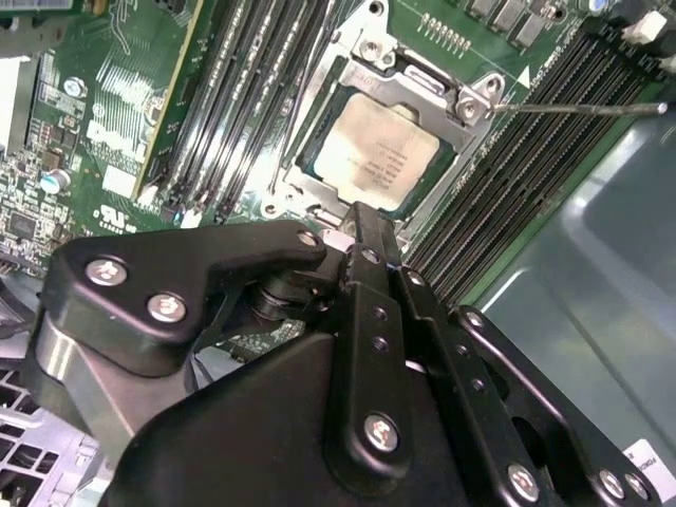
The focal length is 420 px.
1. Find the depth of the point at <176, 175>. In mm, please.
It's roughly 185mm from the lens.
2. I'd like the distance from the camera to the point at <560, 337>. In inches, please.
Close to 6.7in.
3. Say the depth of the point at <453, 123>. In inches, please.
Around 6.8in.
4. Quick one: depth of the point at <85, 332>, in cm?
Maybe 6.8cm.
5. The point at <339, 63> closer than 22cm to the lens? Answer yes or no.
yes
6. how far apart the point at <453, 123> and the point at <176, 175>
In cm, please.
It comes to 12.2cm.
